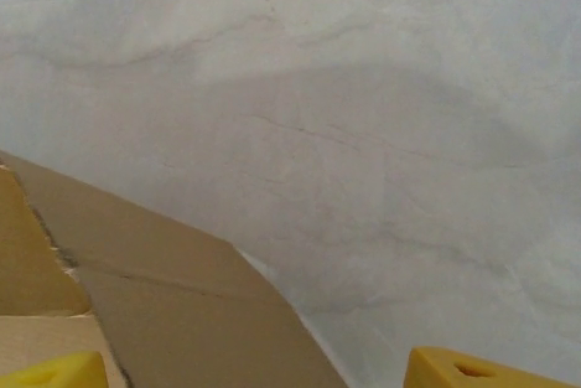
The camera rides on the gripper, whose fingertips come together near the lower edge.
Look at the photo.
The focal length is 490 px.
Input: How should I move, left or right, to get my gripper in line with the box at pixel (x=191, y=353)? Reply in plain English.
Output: Left, no doubt.
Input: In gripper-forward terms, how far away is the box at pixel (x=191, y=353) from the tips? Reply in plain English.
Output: About 26 millimetres, forward only.
